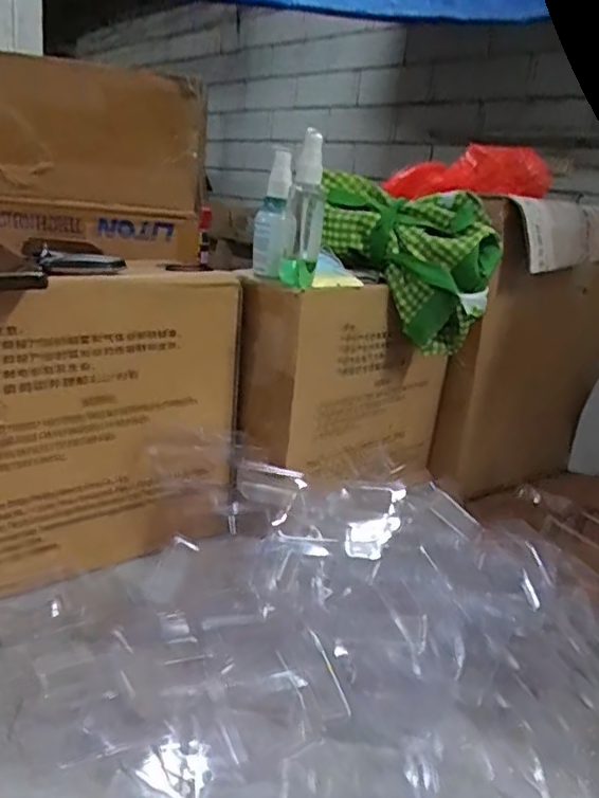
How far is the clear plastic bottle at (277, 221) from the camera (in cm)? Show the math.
Opposite edges: (282, 147), (269, 278)
Real size ≈ 12.6 cm
Size in the image = sqrt((282 - 269)^2 + (278 - 147)^2) = 132 px
Focal length ≈ 630 px
Distance from the camera = focal length * real size / size in the image = 630 * 12.6 / 132 = 60.1 cm
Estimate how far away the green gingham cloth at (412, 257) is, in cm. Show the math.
Opposite edges: (432, 195), (432, 354)
Real size ≈ 17.1 cm
Size in the image = 354 - 195 = 159 px
Distance from the camera = focal length * real size / size in the image = 630 * 17.1 / 159 = 67.8 cm
